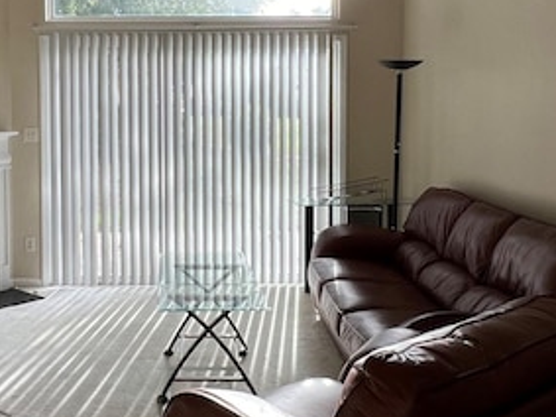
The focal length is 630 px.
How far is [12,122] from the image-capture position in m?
4.74

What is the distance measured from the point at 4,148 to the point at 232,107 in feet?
5.98

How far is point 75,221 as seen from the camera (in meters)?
4.96

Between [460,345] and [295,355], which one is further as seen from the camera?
[295,355]

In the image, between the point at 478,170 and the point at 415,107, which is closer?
the point at 478,170

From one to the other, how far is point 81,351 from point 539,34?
3.06m

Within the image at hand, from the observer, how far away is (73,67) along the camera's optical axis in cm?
473

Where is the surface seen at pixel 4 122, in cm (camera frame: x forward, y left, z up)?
(466, 216, 67)

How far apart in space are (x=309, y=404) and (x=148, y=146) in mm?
3148

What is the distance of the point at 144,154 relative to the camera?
16.2ft

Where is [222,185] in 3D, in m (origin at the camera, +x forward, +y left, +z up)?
(5.06, 0.46, 0.20)

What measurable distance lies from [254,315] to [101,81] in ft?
7.03

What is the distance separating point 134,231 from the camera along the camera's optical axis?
16.5 ft

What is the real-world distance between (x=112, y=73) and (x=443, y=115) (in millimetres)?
2493

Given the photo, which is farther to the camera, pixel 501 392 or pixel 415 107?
pixel 415 107

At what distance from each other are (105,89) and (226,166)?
3.79 feet

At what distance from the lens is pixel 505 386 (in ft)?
5.28

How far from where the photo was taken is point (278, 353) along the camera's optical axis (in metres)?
3.83

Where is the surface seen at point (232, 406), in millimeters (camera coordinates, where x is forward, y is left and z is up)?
(1757, 132, -519)

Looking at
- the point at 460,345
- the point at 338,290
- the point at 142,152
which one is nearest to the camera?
the point at 460,345

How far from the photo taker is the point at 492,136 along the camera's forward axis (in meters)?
3.92

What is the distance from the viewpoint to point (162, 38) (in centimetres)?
478

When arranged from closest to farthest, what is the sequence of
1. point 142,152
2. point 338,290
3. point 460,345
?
point 460,345, point 338,290, point 142,152
